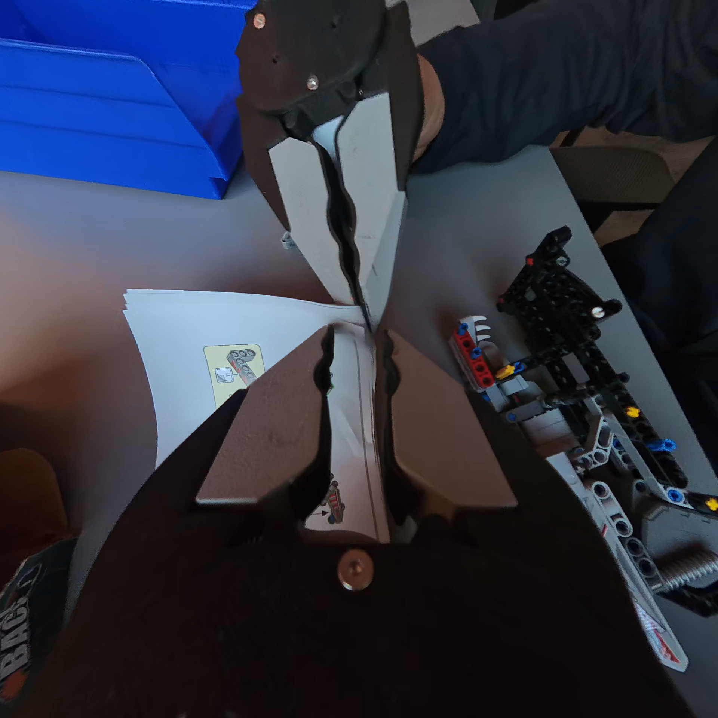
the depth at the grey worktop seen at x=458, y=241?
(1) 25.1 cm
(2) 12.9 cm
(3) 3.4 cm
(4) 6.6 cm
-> 1
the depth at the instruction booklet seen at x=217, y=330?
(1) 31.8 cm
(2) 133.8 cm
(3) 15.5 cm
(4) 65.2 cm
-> 3
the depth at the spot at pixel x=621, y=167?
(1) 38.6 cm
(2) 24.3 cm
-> 1
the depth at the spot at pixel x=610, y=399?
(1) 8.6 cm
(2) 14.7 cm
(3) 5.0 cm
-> 2
